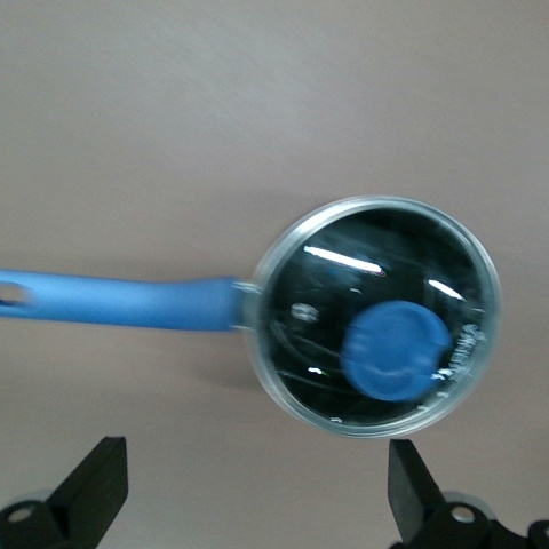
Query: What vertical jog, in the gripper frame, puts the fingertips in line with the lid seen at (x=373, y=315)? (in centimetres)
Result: 3 centimetres up
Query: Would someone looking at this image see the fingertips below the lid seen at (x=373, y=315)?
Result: yes
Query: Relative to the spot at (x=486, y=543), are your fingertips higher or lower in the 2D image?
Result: higher
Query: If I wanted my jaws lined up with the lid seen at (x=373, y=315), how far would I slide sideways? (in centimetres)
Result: 6 centimetres to the right
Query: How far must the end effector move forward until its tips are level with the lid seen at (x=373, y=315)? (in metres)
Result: 0.10 metres
